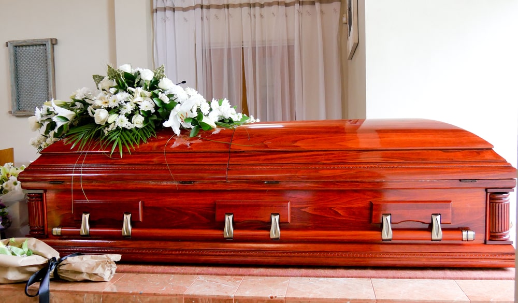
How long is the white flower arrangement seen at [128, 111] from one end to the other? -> 0.99 metres
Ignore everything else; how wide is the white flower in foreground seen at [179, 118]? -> 0.12 metres
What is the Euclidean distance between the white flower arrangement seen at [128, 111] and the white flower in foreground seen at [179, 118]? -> 0.22 metres
